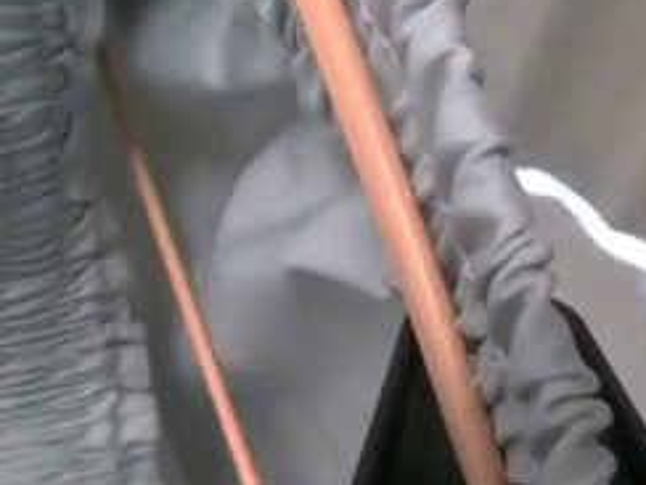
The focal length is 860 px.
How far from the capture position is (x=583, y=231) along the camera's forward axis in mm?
1466

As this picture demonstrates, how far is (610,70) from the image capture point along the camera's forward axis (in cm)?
129.6

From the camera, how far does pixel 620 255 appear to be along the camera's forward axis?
1441 mm

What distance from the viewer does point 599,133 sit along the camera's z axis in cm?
137.8

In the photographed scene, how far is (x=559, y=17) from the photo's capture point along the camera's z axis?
1.279m

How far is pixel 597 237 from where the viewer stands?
1.459 m
